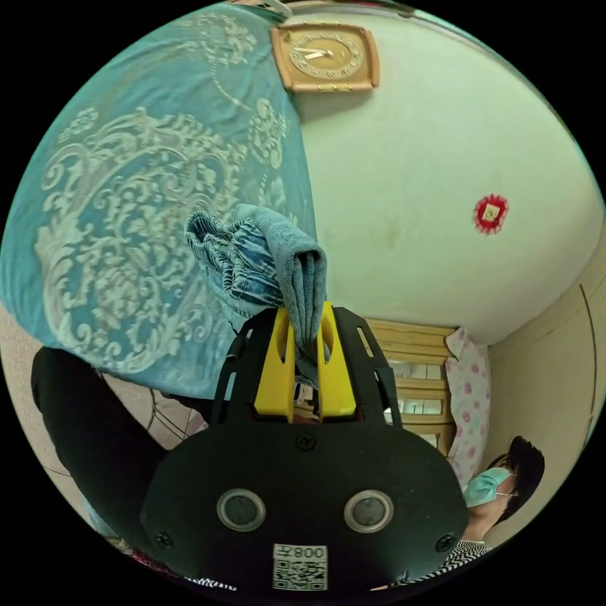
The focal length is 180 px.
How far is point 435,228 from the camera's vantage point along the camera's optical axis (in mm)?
1027

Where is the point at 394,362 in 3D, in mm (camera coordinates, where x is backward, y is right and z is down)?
(-2001, 1112, 662)

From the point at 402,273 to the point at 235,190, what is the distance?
61.10 inches

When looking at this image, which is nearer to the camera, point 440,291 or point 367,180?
point 367,180

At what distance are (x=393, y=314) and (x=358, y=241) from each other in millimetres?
1227

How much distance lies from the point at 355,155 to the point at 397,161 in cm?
25.0

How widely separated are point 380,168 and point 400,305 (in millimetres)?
1542

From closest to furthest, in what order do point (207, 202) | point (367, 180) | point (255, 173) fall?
1. point (207, 202)
2. point (255, 173)
3. point (367, 180)

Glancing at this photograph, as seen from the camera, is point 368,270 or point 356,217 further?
point 368,270

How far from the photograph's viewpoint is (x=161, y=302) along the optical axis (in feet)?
0.832

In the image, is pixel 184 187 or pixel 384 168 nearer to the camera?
pixel 184 187

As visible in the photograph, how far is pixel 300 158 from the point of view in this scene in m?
0.771

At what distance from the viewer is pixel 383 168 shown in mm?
806

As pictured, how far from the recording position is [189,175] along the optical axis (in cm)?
26.8

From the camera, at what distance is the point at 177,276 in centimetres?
27.8

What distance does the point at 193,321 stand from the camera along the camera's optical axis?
1.107 ft

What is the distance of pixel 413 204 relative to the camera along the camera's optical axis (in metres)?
0.944

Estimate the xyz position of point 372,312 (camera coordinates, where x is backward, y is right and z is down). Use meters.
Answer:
(-2.188, 0.860, 0.043)

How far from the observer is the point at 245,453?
0.142 ft

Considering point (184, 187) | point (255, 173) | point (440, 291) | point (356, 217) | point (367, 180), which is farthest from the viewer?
point (440, 291)

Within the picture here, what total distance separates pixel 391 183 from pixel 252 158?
0.880 metres

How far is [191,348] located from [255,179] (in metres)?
0.555

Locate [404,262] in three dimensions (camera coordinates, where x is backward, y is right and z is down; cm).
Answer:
(-139.5, 87.3, -40.8)
